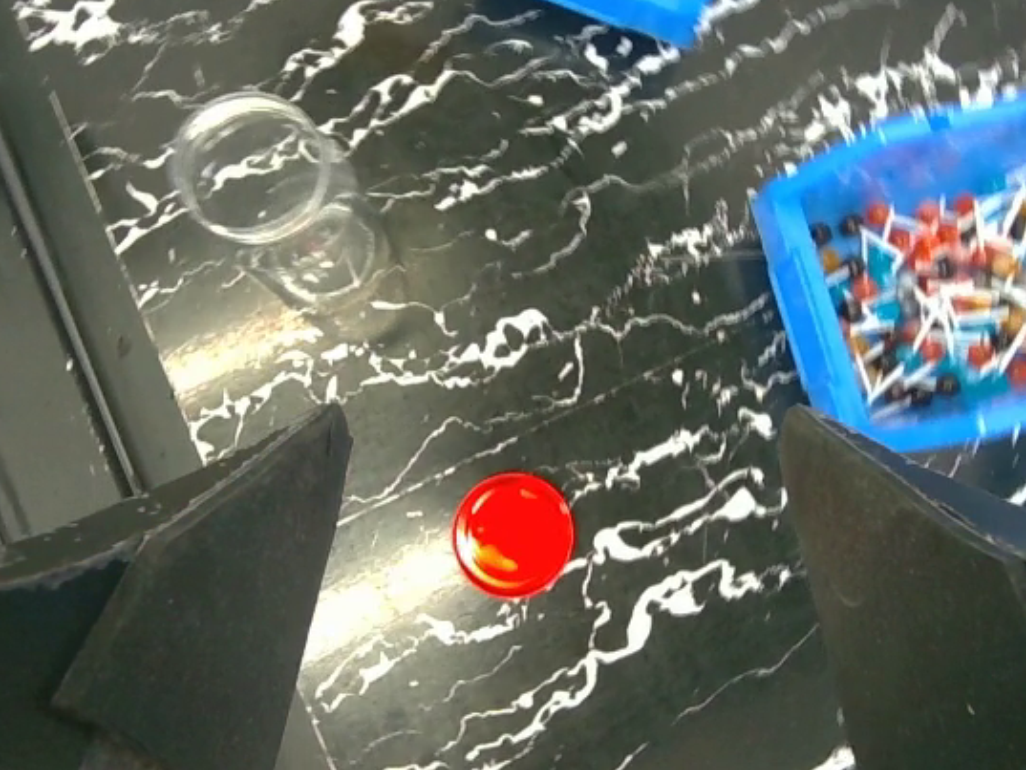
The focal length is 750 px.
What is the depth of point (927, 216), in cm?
45.4
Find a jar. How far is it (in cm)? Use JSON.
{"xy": [253, 174], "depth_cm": 34.9}
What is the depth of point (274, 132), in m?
0.34
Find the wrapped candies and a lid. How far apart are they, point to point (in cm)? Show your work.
Wrapped candies: at (965, 287), depth ≈ 43.6 cm
Lid: at (513, 532), depth ≈ 40.3 cm
Difference in the image plane ≈ 29.5 cm
Depth difference = 43.6 − 40.3 = 3.3 cm
Straight-line distance = √(difference in the image plane² + depth difference²) = √(29.5² + 3.3²) = 29.7 cm
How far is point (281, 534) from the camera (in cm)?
11.6
